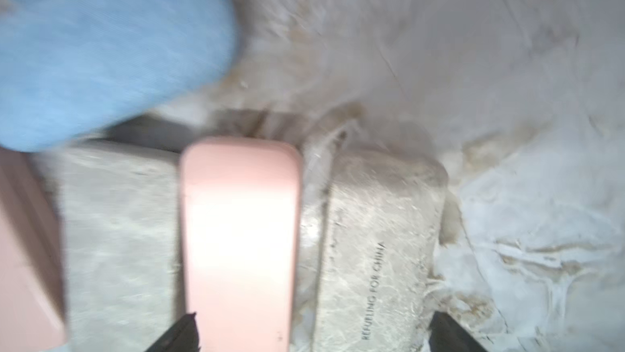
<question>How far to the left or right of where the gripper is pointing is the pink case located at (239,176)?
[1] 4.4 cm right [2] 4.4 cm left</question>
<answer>[2] 4.4 cm left</answer>
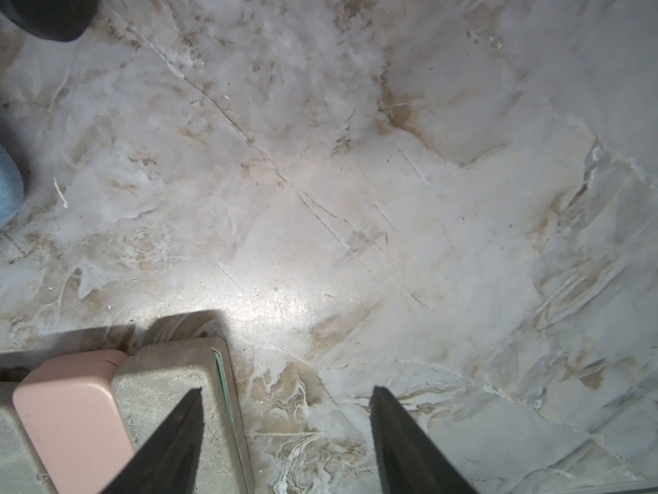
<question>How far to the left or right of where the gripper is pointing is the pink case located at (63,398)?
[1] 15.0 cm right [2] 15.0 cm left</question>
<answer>[2] 15.0 cm left</answer>
